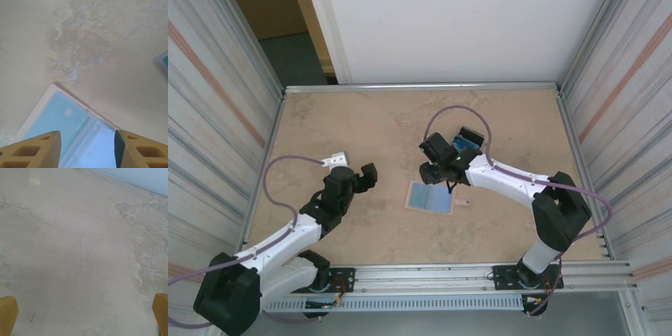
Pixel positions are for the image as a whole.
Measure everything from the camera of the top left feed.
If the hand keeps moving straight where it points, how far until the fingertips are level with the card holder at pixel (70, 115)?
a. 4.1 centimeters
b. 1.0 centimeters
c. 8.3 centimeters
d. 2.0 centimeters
c.

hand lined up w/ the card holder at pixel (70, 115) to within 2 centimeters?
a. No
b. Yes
a.

